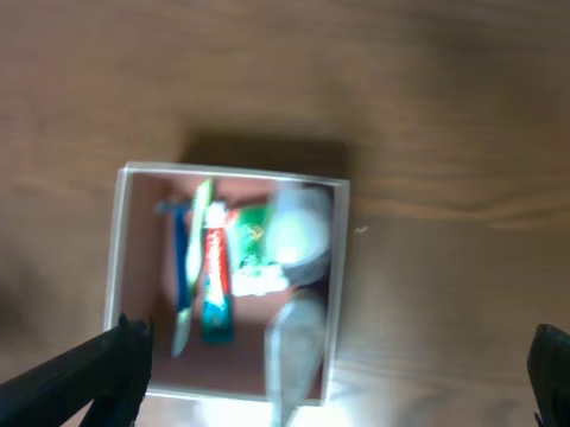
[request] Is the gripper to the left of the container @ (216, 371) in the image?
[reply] No
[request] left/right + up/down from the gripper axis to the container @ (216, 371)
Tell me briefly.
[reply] Move the gripper 12.2 centimeters left and 23.0 centimeters down.
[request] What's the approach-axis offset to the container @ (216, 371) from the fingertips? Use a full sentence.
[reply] Along the gripper's pointing direction, the container @ (216, 371) lies ahead of the fingertips by 20.7 centimeters.
